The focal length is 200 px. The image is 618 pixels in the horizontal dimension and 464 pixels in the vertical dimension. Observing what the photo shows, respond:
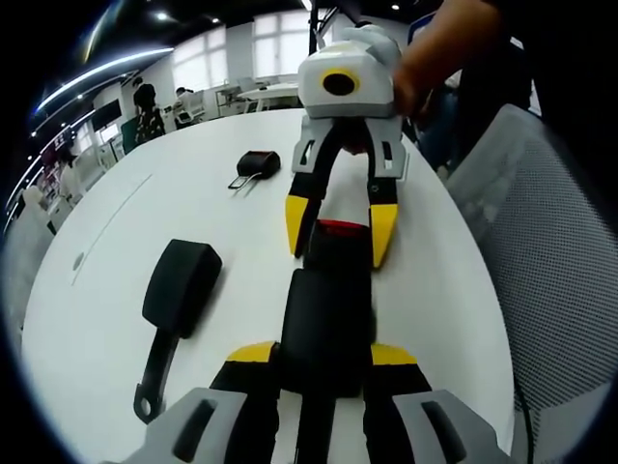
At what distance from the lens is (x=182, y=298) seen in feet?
0.385

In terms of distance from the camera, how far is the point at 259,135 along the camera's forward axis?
1.286ft

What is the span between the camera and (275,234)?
0.191 m

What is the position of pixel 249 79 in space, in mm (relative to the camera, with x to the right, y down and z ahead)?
(-855, -2052, 1733)

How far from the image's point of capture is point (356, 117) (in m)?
0.153

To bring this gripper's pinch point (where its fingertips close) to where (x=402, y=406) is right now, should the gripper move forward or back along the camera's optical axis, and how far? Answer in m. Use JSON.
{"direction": "back", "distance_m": 0.064}

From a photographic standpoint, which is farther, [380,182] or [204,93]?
[204,93]

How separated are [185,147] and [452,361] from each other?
646 mm

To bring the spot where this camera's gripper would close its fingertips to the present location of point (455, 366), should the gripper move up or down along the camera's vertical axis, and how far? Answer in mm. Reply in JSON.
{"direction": "down", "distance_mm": 27}

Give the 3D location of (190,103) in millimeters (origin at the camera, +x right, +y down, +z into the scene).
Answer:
(-2302, -2582, 2393)

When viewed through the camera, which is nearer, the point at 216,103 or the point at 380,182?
the point at 380,182

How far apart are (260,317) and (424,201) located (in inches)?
8.83

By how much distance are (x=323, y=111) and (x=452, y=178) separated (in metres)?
0.231

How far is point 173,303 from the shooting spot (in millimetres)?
114

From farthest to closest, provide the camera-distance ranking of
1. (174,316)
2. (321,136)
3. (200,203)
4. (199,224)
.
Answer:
(200,203) → (199,224) → (321,136) → (174,316)

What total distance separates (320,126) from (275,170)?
0.119m

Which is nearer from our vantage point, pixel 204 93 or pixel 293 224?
pixel 293 224

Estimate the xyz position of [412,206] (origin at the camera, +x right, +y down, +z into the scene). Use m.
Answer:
(0.109, -0.051, 0.220)

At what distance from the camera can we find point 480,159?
0.204m

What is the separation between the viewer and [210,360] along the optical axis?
11.3 cm

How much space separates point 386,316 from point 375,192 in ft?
0.303

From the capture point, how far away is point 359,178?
258 mm

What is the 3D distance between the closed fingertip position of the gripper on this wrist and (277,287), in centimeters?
6.0

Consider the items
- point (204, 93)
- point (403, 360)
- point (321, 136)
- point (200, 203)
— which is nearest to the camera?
point (403, 360)

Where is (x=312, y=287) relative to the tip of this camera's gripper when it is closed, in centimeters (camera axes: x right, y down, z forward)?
(-0.8, -3.7, 0.0)

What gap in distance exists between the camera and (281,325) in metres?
0.134

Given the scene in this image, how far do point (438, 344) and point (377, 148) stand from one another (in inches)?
6.33
